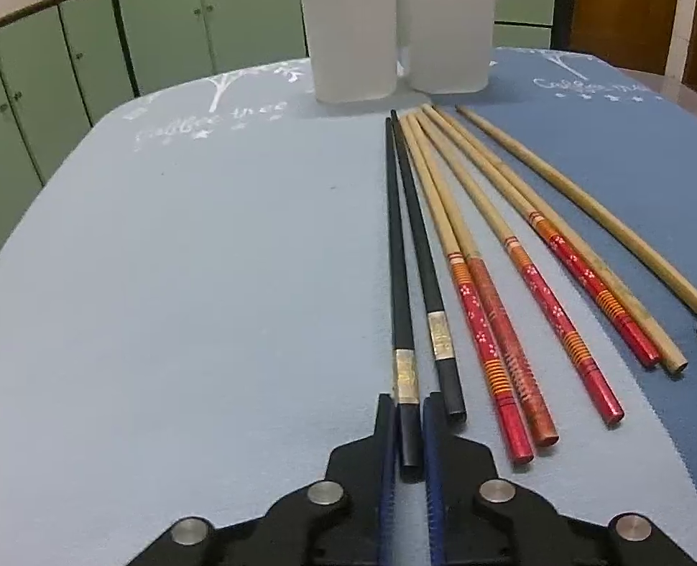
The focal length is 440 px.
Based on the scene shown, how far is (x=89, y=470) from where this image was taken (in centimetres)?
12.1

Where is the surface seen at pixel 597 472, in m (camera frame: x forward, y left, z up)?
(0.102, -0.069, -0.054)

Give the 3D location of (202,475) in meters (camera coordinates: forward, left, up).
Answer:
(0.119, 0.045, -0.057)

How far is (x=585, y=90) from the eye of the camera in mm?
323

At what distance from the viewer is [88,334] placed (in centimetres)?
16.9

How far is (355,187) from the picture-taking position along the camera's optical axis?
8.83 inches

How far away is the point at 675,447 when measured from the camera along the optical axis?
101mm

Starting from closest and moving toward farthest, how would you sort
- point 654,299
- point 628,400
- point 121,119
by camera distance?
point 628,400
point 654,299
point 121,119

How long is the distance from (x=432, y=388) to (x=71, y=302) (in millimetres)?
173

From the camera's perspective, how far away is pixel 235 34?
5.789ft

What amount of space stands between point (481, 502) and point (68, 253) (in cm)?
24.5

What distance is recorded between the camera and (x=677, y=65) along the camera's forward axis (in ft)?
6.32

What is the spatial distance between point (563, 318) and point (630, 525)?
0.297ft

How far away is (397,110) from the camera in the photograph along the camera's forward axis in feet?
0.98

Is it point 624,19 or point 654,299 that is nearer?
point 654,299

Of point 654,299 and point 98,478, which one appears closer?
point 98,478

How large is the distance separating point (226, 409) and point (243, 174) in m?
0.16

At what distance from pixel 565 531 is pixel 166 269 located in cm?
18.6

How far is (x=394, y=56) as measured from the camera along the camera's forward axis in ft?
1.00

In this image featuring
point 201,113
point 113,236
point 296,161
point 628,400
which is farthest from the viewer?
point 201,113

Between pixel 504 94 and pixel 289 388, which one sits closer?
pixel 289 388

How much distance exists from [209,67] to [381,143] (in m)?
2.01

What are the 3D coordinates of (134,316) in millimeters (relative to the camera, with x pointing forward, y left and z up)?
(173, 92, -14)
